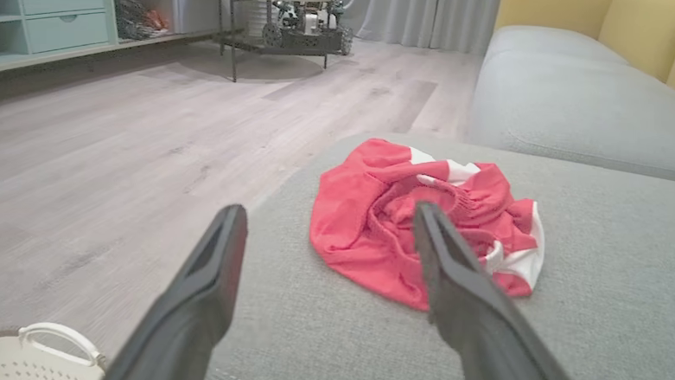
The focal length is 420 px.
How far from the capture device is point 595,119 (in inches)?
31.82

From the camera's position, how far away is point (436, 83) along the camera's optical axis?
8.614 feet

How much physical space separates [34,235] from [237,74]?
5.329ft

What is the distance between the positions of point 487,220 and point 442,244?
273mm

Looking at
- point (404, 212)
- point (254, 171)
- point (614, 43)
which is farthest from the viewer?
point (614, 43)

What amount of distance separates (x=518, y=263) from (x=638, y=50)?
2.041 metres

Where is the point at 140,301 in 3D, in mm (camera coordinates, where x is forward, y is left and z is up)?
(800, 377, -214)

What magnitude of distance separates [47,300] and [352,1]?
3.867 m

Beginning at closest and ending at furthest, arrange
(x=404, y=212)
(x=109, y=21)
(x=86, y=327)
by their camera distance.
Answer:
(x=404, y=212), (x=86, y=327), (x=109, y=21)

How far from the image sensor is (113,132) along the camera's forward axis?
1.508m

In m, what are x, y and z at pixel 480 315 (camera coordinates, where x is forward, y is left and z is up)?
(0.072, -0.024, -0.021)

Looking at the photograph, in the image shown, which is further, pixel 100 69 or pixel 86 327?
pixel 100 69

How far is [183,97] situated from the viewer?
194.9 centimetres

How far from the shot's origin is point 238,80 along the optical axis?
2285 mm

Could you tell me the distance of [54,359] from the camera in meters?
0.515

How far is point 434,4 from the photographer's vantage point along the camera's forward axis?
3.776 metres

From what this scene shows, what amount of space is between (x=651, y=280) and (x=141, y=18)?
2672 millimetres

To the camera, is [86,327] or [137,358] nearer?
[137,358]

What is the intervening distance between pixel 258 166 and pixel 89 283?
2.116 feet

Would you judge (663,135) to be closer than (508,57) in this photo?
Yes

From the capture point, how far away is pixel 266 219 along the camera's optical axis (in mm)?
428

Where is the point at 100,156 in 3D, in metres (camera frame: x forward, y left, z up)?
(1.334, 0.763, 0.109)

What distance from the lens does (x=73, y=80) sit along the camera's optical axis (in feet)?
6.668
